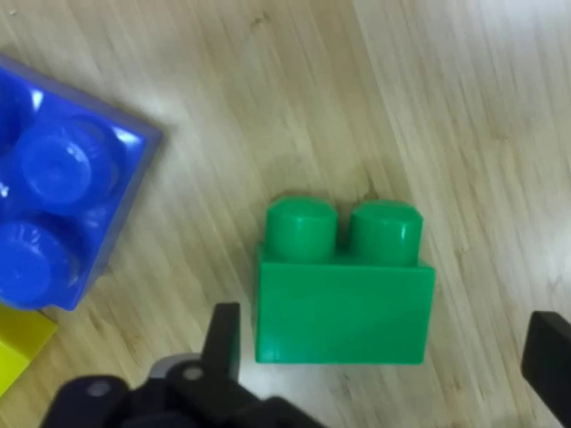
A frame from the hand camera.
How wide should I open the fingers to get around the green block located at (343,310)?

I'd say 0.062 m.

i need the depth for the green block located at (343,310)

Depth: 0.185 m.

Find the real distance, not the image one, between the green block located at (343,310) and the square blue block located at (10,173).

The distance is about 0.113 m.

